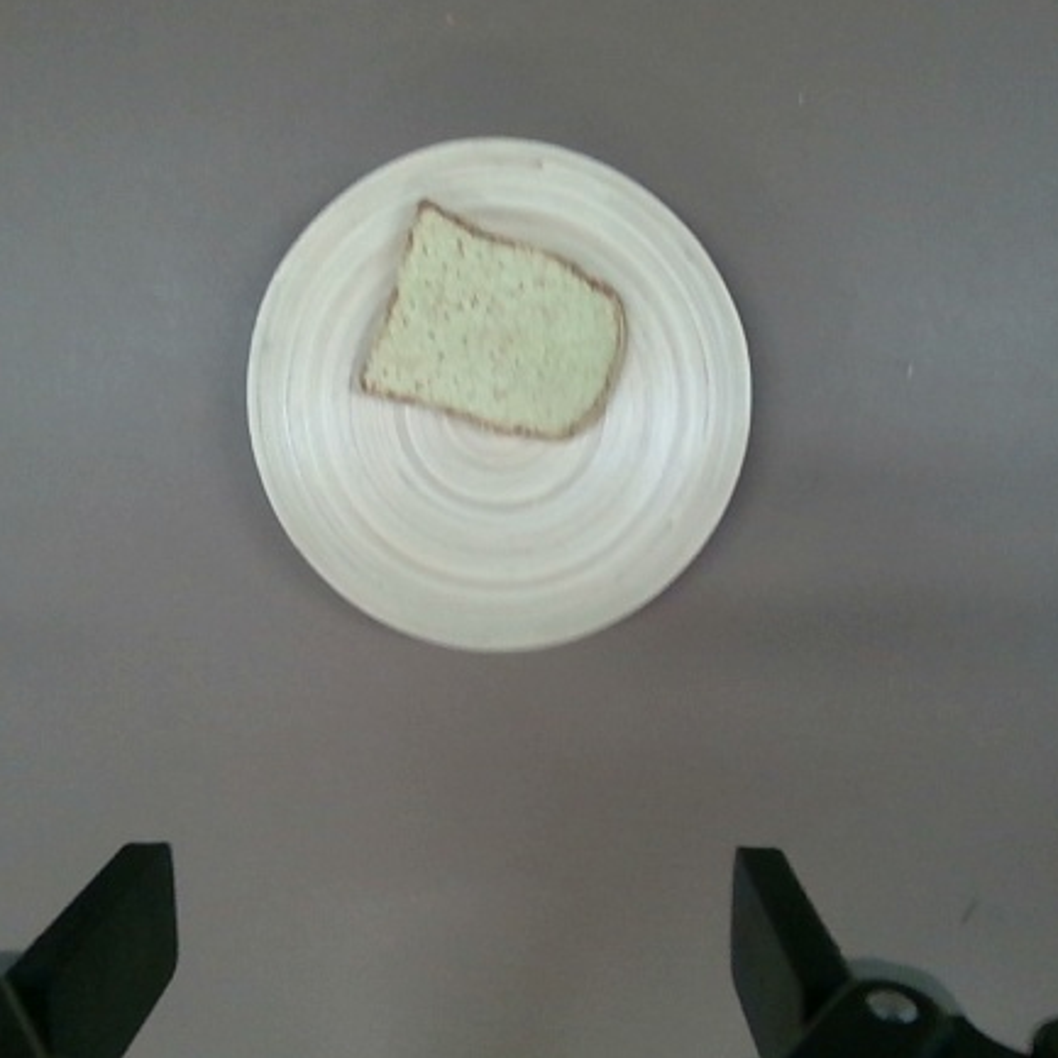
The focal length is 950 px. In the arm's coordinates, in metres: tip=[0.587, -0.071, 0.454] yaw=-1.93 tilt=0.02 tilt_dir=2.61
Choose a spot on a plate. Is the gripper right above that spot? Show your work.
Plate: at (475, 536)
Going straight down, the gripper lands at: (501, 567)
Offset right in the picture ~ -0.016 m
Offset up in the picture ~ 0.020 m
Picture right, in the arm's axes = (cos(yaw), sin(yaw)) = (cos(-1.93), sin(-1.93)) = (-0.352, -0.936)
Picture up, in the arm's axes = (-sin(yaw), cos(yaw)) = (0.936, -0.352)
Move = offset right * picture right + offset up * picture up = -0.016 * (-0.352, -0.936) + 0.020 * (0.936, -0.352) = (0.024, 0.008) m
Target = tip + move = (0.587, -0.071) + (0.024, 0.008) = (0.611, -0.063) m
Distance to move = sqrt(0.024**2 + 0.008**2) = 0.025 m
Lined up (within 0.02 m)? 0.025 >= 0.02, so no
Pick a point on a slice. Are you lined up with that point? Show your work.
Slice: at (502, 338)
Going straight down, the gripper lands at: (501, 567)
Offset right in the picture ~ 0.004 m
Offset up in the picture ~ 0.139 m
Picture right, in the arm's axes = (cos(yaw), sin(yaw)) = (cos(-1.93), sin(-1.93)) = (-0.352, -0.936)
Picture up, in the arm's axes = (-sin(yaw), cos(yaw)) = (0.936, -0.352)
Move = offset right * picture right + offset up * picture up = 0.004 * (-0.352, -0.936) + 0.139 * (0.936, -0.352) = (0.129, -0.053) m
Target = tip + move = (0.587, -0.071) + (0.129, -0.053) = (0.716, -0.124) m
Distance to move = sqrt(0.129**2 + (-0.053)**2) = 0.139 m
Lined up (within 0.02 m)? 0.139 >= 0.02, so no
